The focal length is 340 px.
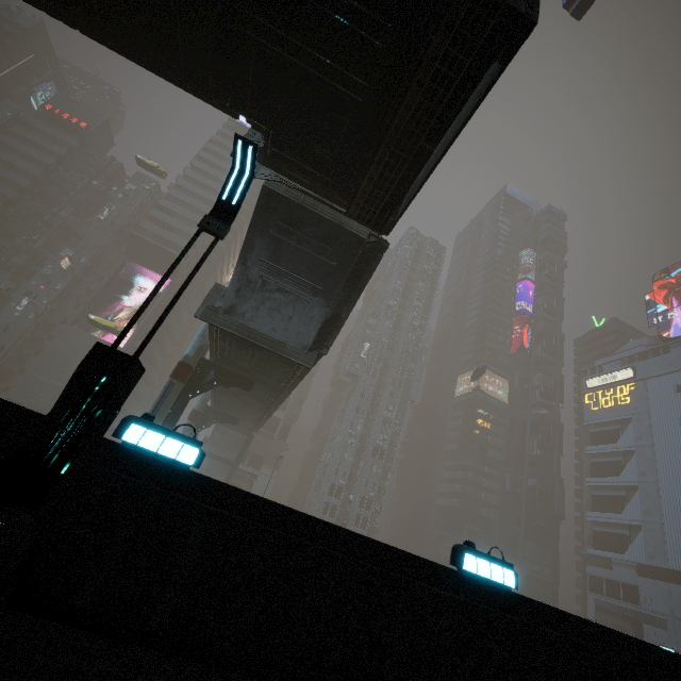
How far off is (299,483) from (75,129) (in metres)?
81.8

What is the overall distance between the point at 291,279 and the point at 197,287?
57.7 meters

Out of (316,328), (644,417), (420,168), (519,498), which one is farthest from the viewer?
(519,498)

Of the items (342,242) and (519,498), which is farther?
(519,498)

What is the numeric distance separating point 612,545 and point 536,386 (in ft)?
106

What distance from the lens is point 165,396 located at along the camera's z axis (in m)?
18.0

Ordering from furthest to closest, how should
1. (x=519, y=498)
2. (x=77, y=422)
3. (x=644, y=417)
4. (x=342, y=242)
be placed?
(x=519, y=498) > (x=644, y=417) > (x=342, y=242) > (x=77, y=422)

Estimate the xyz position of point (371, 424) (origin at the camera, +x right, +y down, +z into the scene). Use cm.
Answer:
(624, 1660, 6769)

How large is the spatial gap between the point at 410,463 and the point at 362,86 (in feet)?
265

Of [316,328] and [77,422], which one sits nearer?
[77,422]

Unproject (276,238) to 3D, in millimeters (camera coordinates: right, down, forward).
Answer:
(-2481, -3917, 13125)

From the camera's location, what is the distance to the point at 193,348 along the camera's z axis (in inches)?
771

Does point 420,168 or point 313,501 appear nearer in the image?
point 420,168

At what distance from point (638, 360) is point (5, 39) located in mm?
140642

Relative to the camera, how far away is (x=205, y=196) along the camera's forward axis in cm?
6569

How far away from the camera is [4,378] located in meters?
49.9

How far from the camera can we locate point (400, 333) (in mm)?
78125

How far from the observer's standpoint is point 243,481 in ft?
197

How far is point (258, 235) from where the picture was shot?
1312 cm

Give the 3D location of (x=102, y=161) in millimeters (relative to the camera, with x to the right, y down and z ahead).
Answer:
(-46402, -34983, 66438)

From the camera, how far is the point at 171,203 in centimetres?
6272

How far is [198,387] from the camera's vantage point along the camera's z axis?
65.2ft

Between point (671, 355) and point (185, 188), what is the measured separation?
93.4 meters
